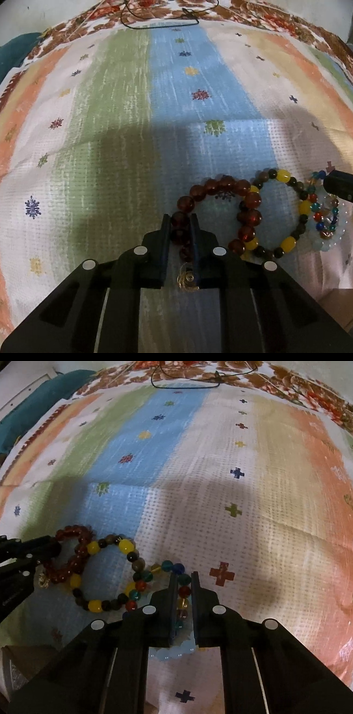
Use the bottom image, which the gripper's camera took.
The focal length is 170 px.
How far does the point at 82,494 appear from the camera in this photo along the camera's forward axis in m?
0.184

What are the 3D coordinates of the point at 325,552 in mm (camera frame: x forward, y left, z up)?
(123, -155, -16)

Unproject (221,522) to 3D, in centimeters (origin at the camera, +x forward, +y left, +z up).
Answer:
(14.6, -4.1, 1.4)

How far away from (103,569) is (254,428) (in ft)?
0.942

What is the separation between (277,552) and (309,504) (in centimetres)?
8.2

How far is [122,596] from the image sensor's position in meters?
0.130

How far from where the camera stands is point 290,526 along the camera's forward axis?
138 mm

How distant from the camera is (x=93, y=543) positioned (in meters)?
0.152

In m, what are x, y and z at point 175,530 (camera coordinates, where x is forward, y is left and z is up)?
(0.149, 0.000, 0.006)

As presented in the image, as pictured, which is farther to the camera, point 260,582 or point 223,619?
point 260,582

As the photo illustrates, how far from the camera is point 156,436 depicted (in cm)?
21.3

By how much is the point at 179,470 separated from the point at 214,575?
0.119 metres

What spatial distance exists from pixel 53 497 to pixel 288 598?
31.0 cm

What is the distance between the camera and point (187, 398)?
0.859ft

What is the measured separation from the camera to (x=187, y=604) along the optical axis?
12.4cm

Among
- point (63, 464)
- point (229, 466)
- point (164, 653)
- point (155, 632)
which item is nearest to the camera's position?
point (155, 632)

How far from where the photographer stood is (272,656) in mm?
45

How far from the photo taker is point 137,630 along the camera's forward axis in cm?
6.4

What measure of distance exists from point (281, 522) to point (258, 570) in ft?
0.188

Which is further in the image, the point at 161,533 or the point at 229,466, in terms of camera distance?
the point at 229,466

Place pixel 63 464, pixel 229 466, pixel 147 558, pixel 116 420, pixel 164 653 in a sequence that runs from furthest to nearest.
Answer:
pixel 116 420 > pixel 63 464 > pixel 229 466 > pixel 147 558 > pixel 164 653

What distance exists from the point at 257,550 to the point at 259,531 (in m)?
0.018

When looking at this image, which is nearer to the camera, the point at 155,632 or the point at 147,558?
the point at 155,632
